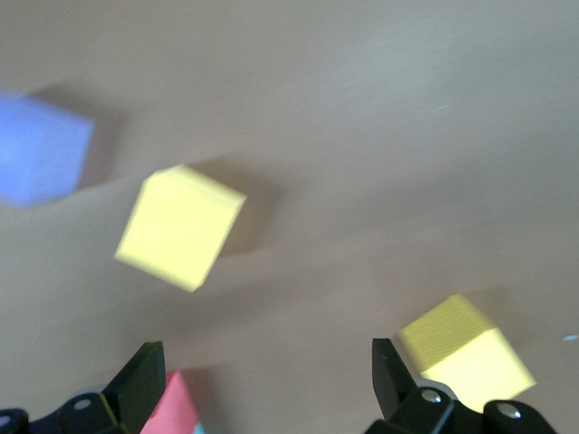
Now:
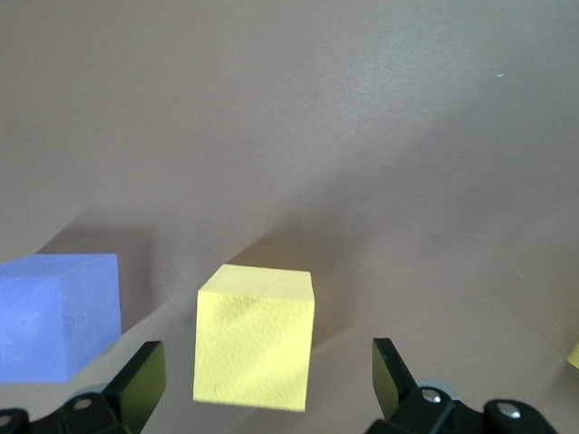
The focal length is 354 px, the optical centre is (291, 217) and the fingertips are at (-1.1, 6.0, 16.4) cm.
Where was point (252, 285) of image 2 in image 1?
[192, 188]
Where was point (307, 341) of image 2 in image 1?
[219, 238]
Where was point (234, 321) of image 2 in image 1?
[169, 208]
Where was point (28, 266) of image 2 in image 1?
[20, 101]
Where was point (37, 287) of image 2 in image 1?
[22, 121]
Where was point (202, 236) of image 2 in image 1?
[168, 138]
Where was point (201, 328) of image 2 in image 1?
[141, 205]
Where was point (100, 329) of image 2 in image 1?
[60, 178]
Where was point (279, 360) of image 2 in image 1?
[192, 246]
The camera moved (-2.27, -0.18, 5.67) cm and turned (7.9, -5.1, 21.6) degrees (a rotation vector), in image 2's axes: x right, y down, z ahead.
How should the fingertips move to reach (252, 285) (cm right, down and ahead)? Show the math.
In image 1: (192, 188)
Lens distortion: small
Without the rotation = (192, 188) rotated by (-7.9, 5.1, -21.6) degrees = (230, 268)
Shift in x = 230 - 252 = -22 px
Pixels from centre = 230 - 291 = -61 px
Depth = (focal length · move right - pixels from centre · move ahead) / shift = (354 · (-2.27) - (-61) · 5.67) / (-22) = (-803.58 - (-345.87)) / (-22) = -457.71 / (-22) = 20.8 cm
Right of the camera = (x - centre x) · depth / focal length = (252 - 291) · 20.8 / 354 = -2.3 cm
Down from the camera = (y - centre y) · depth / focal length = (285 - 217) · 20.8 / 354 = 4.0 cm
Offset = (right, down, depth) - fingertips = (-2.3, 4.0, 20.8) - (-1.1, 6.0, 16.4) = (-1.2, -2.0, 4.4) cm
Between the fingers? no
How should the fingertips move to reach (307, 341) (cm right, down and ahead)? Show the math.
In image 1: (219, 238)
Lens distortion: small
Without the rotation = (219, 238) rotated by (-7.9, 5.1, -21.6) degrees = (271, 306)
Shift in x = 271 - 307 = -36 px
Pixels from centre = 271 - 291 = -20 px
Depth = (focal length · move right - pixels from centre · move ahead) / shift = (354 · (-2.27) - (-20) · 5.67) / (-36) = (-803.58 - (-113.4)) / (-36) = -690.18 / (-36) = 19.2 cm
Right of the camera = (x - centre x) · depth / focal length = (307 - 291) · 19.2 / 354 = 0.9 cm
Down from the camera = (y - centre y) · depth / focal length = (341 - 217) · 19.2 / 354 = 6.7 cm
Offset = (right, down, depth) - fingertips = (0.9, 6.7, 19.2) - (-1.1, 6.0, 16.4) = (2.0, 0.7, 2.8) cm
Between the fingers? no
